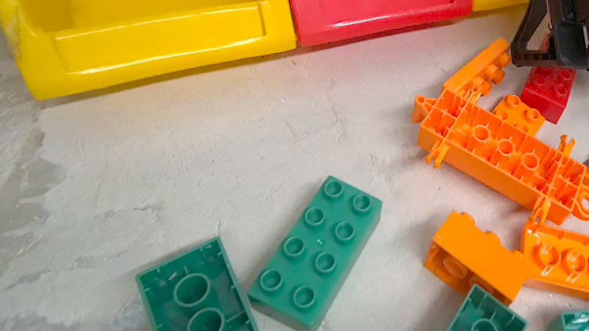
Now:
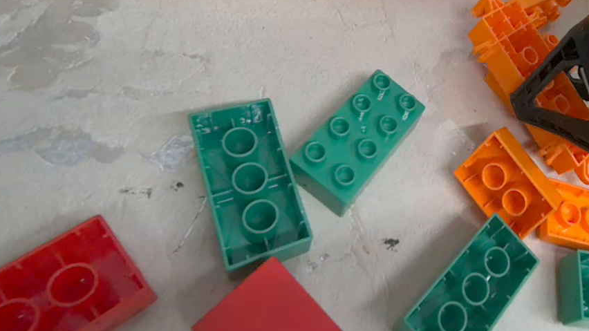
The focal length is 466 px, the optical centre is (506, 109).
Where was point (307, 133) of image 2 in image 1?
[263, 260]
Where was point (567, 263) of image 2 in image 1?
[555, 328]
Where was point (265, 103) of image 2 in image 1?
[215, 242]
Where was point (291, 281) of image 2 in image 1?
out of view
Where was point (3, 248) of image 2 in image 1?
out of view
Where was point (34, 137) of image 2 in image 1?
out of view
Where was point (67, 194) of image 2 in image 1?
out of view
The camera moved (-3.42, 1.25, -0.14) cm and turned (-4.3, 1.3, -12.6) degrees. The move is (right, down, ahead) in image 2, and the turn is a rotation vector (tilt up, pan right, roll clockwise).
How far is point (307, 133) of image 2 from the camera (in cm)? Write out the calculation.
Same point in image 1: (263, 260)
Lens distortion: small, but non-square pixels can throw off triangulation
Estimated depth ≈ 23.2 cm
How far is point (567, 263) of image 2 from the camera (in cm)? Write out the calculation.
Same point in image 1: (555, 328)
Lens distortion: small, but non-square pixels can throw off triangulation
Estimated depth ≈ 24.3 cm
